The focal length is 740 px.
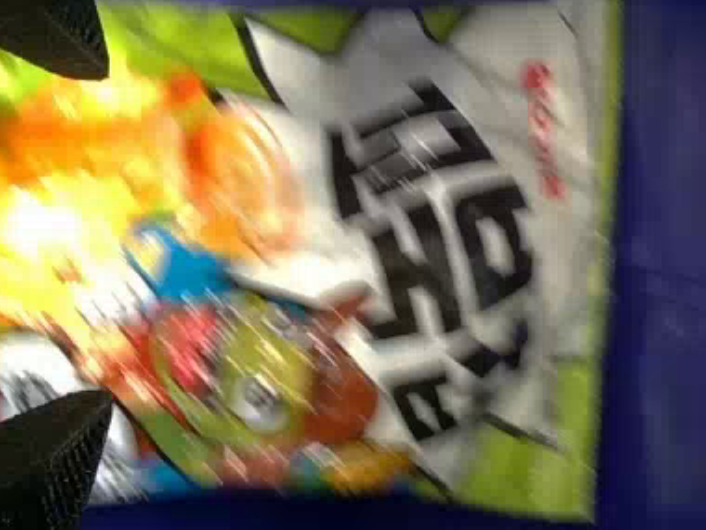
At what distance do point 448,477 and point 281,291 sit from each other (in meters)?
0.081

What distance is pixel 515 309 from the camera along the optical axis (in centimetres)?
22.0

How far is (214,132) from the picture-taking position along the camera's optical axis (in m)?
0.207

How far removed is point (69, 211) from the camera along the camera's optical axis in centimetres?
20.1

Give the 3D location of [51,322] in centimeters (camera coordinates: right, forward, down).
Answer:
(-8.2, 20.2, 1.5)

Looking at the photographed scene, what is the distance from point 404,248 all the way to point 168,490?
0.318ft

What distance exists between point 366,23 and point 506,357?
0.114 metres

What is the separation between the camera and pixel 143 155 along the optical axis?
0.669ft

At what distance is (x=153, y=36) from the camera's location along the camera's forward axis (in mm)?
219

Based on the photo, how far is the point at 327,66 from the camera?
224 millimetres

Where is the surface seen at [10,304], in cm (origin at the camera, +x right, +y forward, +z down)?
(-9.2, 20.2, 1.0)

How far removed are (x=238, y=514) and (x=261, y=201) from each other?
0.109 m

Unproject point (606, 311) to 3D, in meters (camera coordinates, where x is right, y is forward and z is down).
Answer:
(0.085, 0.242, 0.015)

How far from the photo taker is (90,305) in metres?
0.202

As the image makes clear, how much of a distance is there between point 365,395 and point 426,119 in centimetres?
8.3

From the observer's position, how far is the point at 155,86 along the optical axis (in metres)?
0.209

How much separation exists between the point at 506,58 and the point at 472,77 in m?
0.013

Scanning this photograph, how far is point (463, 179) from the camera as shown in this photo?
215 millimetres
